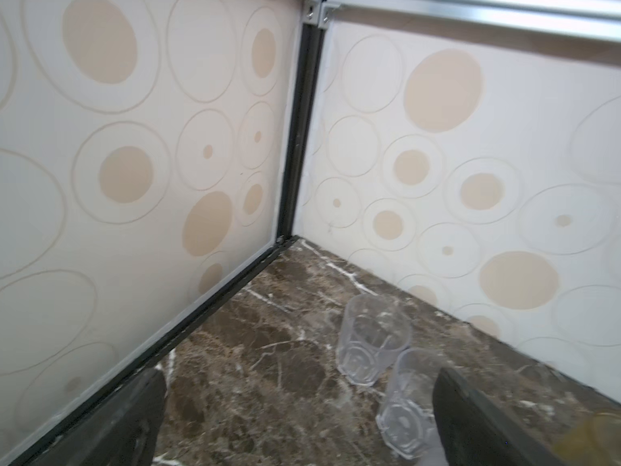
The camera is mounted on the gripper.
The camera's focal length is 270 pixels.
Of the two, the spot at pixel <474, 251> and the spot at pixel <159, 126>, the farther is the spot at pixel <474, 251>.
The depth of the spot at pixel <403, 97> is 444 millimetres.
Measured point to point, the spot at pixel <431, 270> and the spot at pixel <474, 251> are 80 millimetres apart.
